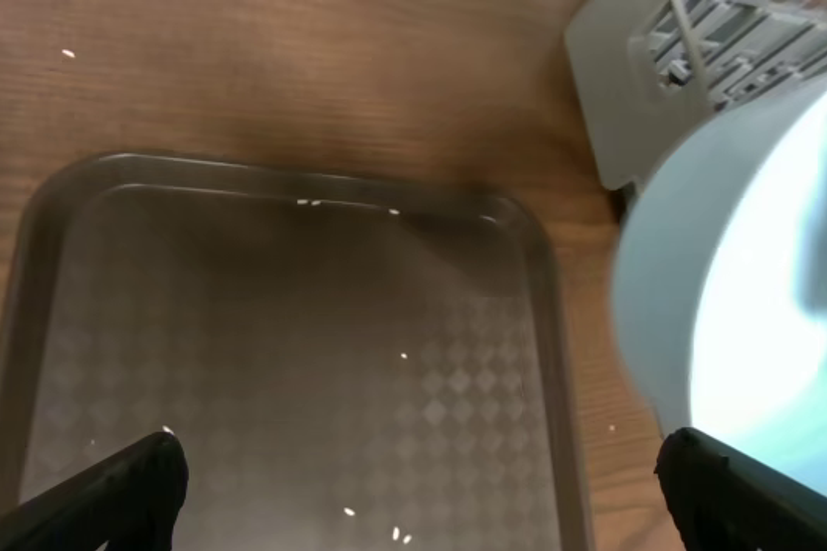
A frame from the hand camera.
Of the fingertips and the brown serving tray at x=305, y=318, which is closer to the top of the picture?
the brown serving tray at x=305, y=318
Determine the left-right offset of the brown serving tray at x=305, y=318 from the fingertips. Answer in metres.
0.067 m left
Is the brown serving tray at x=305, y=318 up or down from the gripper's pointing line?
down
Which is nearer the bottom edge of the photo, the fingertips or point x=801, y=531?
point x=801, y=531
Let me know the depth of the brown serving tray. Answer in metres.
0.285 m
